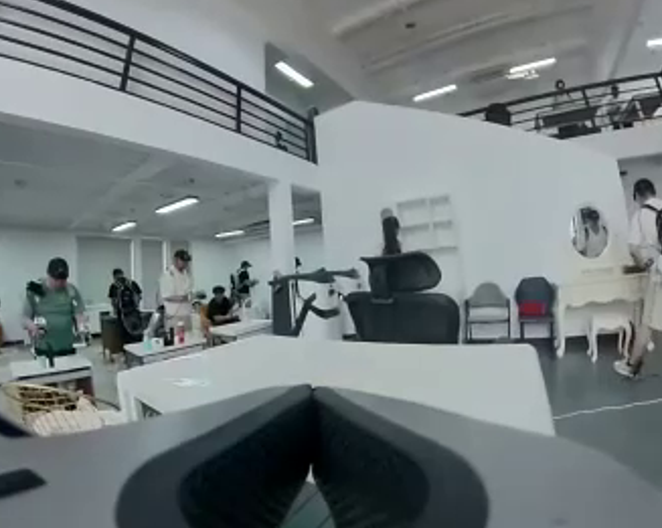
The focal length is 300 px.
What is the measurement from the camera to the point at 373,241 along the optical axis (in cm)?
426.3

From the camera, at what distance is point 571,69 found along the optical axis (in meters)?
5.963

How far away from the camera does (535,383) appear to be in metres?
0.230

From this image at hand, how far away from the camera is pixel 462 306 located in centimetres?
371.9

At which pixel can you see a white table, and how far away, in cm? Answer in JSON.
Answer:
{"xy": [361, 375], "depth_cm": 31.1}

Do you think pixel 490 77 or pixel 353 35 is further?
pixel 490 77

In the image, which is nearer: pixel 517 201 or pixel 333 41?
pixel 517 201

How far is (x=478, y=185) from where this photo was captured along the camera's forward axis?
355.5 centimetres

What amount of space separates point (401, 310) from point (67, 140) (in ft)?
11.504

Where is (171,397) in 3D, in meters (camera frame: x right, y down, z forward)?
(-0.157, 0.137, 0.271)

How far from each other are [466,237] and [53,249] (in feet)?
25.732

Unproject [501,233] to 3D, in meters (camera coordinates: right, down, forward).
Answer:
(2.088, -0.340, 3.473)

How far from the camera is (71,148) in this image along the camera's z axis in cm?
249.8

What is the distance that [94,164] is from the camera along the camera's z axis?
297.8 cm

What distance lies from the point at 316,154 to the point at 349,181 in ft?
2.889

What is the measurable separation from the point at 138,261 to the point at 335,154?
5.286 m

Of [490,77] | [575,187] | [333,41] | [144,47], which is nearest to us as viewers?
[144,47]

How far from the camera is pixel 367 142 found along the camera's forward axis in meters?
4.289
